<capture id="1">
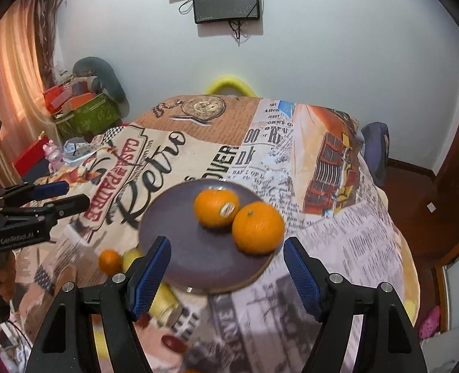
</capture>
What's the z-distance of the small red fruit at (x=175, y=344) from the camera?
5.6 in.
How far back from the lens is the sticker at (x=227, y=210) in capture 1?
9.5 in.
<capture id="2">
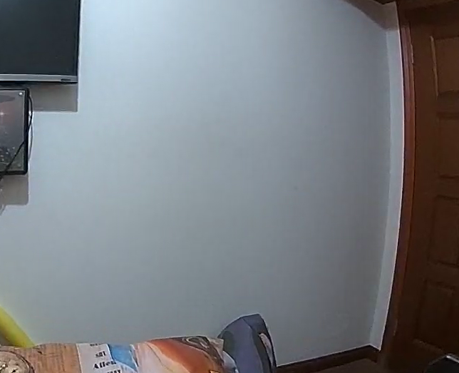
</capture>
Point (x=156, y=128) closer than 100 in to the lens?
Yes.
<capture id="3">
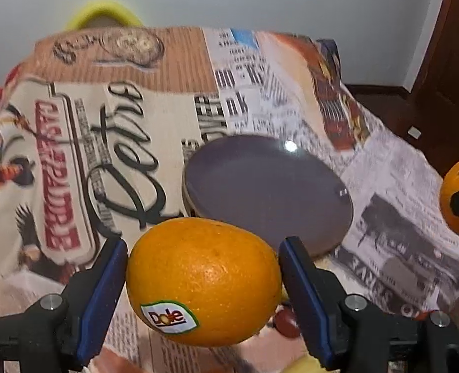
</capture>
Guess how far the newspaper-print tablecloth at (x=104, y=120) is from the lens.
15.2 in.
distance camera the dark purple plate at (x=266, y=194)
13.5 in.
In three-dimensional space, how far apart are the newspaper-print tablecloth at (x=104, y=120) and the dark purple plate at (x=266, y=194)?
9.3 in.
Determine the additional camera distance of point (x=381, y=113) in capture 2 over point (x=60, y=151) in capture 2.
34.8 in.
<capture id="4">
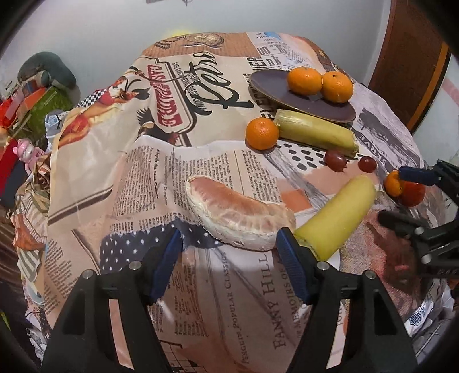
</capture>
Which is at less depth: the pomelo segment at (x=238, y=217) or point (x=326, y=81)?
The pomelo segment at (x=238, y=217).
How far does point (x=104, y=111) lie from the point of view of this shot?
7.8 in.
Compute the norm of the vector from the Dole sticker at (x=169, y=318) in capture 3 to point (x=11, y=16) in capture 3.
55.0 in.
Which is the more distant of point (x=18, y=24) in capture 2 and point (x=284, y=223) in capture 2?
Point (x=284, y=223) in capture 2.
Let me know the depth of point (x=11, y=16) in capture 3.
34.8 in.
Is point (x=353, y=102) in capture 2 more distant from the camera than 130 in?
No.
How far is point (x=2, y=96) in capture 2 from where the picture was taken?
48.9 in.
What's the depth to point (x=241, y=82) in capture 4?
11.4 in.
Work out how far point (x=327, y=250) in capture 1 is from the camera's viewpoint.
8.9 in.
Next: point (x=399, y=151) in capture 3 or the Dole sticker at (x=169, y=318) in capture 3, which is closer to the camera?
The Dole sticker at (x=169, y=318) in capture 3.
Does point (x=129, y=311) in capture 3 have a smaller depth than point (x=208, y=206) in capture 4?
No.
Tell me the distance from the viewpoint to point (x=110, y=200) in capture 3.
11.7 in.
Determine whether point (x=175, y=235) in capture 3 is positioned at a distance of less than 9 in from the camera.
Yes.
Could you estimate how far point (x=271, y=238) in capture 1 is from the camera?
8.2 in.
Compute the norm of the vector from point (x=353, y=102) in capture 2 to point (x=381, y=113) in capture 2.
9.3 in.
